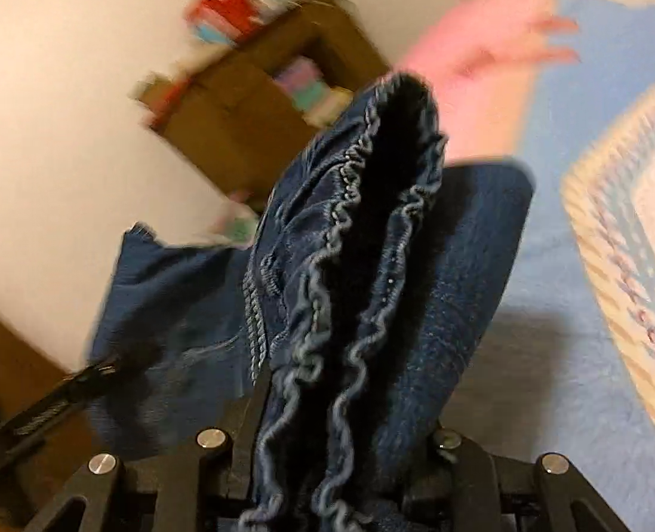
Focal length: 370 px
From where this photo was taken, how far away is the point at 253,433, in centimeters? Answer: about 7.5 centimeters
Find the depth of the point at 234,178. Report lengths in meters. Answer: about 1.742 meters
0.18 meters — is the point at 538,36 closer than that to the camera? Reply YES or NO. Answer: NO
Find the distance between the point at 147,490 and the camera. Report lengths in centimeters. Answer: about 6.0 centimeters
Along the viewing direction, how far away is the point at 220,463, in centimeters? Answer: about 7.0 centimeters
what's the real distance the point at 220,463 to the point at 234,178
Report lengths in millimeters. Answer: about 1792 millimeters
